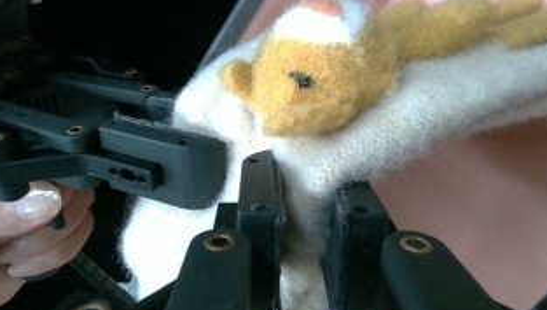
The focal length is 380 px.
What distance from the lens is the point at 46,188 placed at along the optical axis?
136 mm

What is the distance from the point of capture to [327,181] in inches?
3.45

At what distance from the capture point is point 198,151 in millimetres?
118

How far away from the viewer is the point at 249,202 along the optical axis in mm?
76

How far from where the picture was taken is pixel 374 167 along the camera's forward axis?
88 millimetres

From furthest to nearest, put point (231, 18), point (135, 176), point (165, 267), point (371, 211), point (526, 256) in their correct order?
point (231, 18), point (526, 256), point (165, 267), point (135, 176), point (371, 211)

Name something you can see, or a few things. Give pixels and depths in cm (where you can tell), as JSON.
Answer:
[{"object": "animal", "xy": [308, 83]}, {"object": "glove", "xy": [455, 93], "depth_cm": 8.8}]

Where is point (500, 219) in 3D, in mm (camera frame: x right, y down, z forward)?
(100, 29, 171)

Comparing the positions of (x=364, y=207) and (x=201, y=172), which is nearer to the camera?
(x=364, y=207)

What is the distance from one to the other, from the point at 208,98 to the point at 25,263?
139 mm

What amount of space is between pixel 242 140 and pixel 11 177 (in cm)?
7.5

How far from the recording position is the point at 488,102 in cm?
9.0

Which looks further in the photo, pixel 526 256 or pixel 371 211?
pixel 526 256

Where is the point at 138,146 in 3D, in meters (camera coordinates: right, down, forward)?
(-0.042, -0.003, 0.116)

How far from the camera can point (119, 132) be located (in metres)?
0.117

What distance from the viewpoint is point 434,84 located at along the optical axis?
0.090 metres

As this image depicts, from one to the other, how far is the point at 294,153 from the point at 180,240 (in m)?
0.068

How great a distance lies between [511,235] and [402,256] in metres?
0.131
